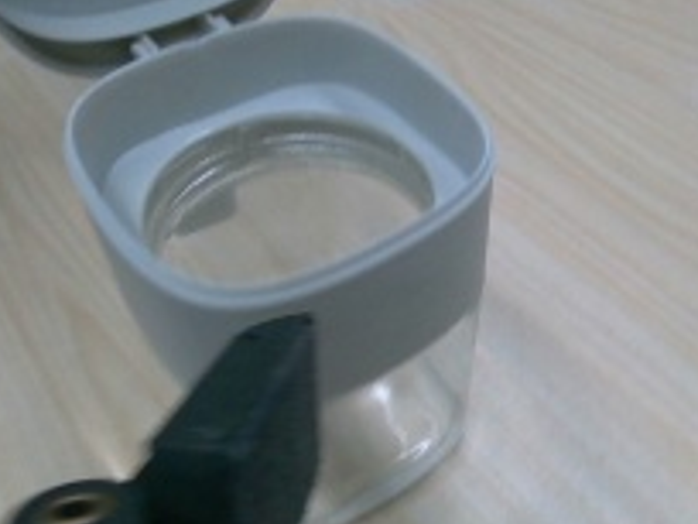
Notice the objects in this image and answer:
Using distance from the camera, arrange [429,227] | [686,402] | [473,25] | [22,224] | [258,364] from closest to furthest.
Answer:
[258,364]
[429,227]
[686,402]
[22,224]
[473,25]

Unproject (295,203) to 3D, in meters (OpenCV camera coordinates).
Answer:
(-0.018, -0.021, 0.288)

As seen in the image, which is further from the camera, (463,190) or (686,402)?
(686,402)

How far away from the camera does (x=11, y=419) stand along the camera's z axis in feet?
0.76

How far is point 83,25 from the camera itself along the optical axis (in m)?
0.16

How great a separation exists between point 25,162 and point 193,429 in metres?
0.27

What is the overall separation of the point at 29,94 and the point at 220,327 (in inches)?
9.94

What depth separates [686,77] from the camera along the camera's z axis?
332mm

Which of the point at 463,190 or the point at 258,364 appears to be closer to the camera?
the point at 258,364

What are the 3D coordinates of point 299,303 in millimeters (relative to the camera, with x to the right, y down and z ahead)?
(-8, 7, 125)

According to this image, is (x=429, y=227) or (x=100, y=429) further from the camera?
(x=100, y=429)

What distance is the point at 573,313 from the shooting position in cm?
24.4

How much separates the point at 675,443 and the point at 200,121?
0.16 metres

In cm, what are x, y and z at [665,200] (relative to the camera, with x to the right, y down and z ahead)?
(12.4, -2.4, 27.9)

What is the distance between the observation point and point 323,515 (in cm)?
20.3

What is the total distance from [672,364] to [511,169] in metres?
0.10

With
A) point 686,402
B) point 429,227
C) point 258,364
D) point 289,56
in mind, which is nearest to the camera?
point 258,364

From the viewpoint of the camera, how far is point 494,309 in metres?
0.25

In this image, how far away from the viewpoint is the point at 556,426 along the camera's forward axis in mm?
216

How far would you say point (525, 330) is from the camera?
241 millimetres

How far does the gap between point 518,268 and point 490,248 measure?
0.01 metres

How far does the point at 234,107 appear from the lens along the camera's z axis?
0.18 metres

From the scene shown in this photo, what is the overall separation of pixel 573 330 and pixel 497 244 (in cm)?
4.5
